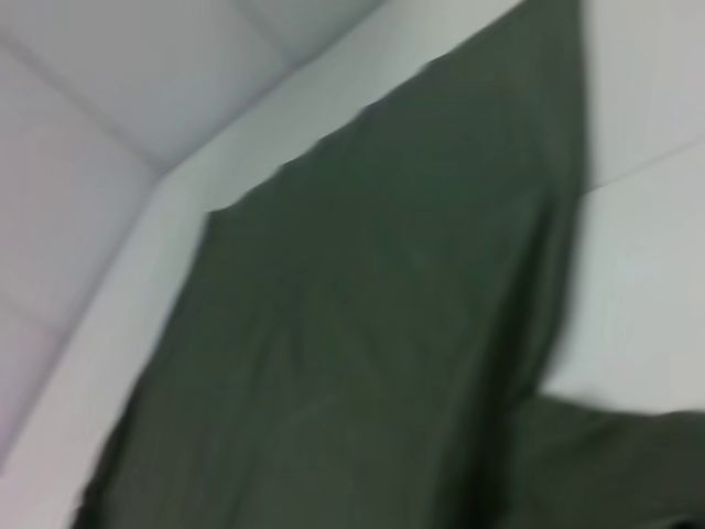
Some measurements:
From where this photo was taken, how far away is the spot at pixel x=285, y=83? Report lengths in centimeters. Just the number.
102.9
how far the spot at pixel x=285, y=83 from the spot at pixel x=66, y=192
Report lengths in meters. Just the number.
0.408
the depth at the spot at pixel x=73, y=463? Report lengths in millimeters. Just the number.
707
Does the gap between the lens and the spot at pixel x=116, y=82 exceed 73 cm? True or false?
True
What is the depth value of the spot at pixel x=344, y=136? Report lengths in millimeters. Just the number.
723
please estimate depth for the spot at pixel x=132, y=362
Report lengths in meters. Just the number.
0.768
